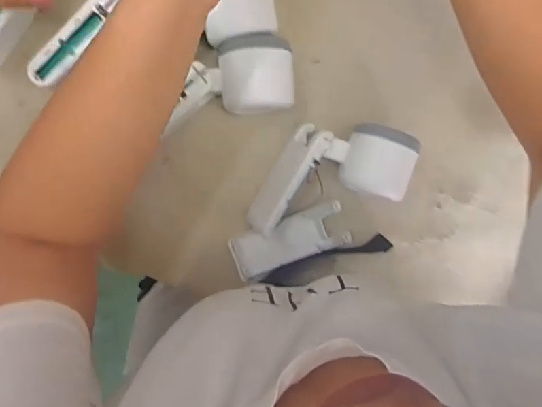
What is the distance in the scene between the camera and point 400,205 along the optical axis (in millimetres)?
478

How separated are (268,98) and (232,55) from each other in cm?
4.3

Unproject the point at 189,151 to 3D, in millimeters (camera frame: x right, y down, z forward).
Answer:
(-72, -46, 446)

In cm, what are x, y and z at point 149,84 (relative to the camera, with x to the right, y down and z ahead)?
(-7.2, -7.1, 30.3)

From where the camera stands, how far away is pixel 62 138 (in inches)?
11.98

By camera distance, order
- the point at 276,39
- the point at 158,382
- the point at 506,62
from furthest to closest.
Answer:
the point at 276,39 → the point at 506,62 → the point at 158,382

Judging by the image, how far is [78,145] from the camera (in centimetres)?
30.5

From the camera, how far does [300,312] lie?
337 millimetres

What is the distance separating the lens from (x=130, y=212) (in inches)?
17.50

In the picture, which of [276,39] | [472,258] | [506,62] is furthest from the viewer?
[472,258]

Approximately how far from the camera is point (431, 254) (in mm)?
477

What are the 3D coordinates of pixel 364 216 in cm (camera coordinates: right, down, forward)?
(8.6, 1.2, 46.9)

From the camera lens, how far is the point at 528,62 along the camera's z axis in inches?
13.24

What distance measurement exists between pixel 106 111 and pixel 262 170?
178 millimetres

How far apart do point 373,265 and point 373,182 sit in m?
0.089

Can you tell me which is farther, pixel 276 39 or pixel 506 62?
pixel 276 39

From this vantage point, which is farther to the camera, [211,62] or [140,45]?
[211,62]

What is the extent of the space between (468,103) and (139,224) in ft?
1.035

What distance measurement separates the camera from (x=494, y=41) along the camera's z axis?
345mm

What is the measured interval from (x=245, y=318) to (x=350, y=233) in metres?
0.176

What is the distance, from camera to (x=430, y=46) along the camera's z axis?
18.43 inches

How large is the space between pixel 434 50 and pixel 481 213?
15.6 centimetres

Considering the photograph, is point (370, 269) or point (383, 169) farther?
point (370, 269)
